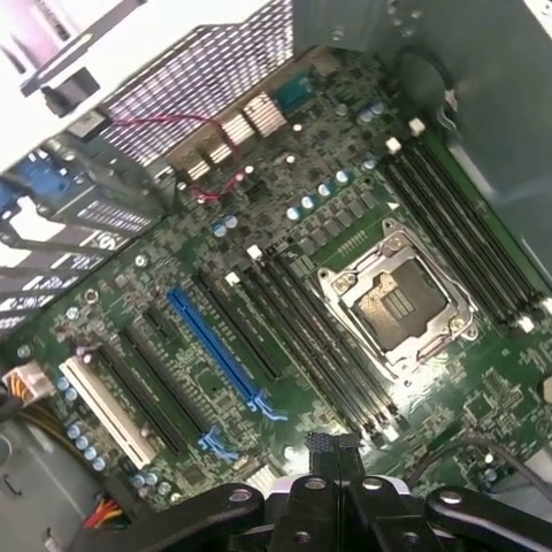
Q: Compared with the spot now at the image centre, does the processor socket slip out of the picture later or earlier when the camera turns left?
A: earlier
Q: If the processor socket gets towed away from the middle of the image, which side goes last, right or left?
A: left
